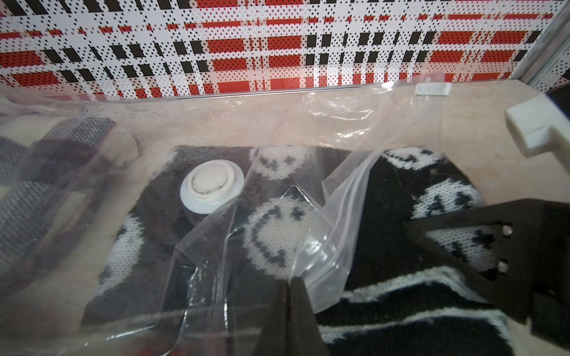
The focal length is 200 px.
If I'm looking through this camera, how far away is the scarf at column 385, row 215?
~7.1 in
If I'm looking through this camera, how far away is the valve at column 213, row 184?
~9.3 in
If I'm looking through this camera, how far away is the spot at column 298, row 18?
~14.8 in
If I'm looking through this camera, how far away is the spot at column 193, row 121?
~13.7 in
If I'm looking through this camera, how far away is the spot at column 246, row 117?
~14.1 in
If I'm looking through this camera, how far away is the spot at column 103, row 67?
~15.3 in
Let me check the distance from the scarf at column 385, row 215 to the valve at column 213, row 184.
~7.3 in
